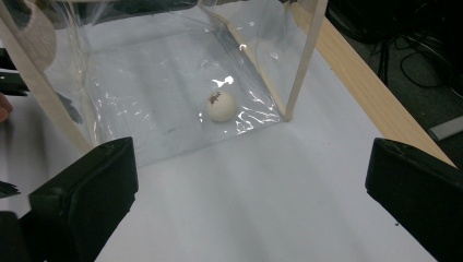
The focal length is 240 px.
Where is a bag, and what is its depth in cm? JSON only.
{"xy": [164, 76], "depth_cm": 34.8}
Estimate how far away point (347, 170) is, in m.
0.307
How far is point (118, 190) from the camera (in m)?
0.073
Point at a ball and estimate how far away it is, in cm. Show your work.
Location: (220, 105)
Edges: (205, 106), (236, 106)
Size in the image = 236 - 205 = 31 px
Actual size ≈ 4.2 cm
Depth = focal length · actual size / size in the image = 240 · 4.2 / 31 = 32.5 cm
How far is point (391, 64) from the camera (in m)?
1.354
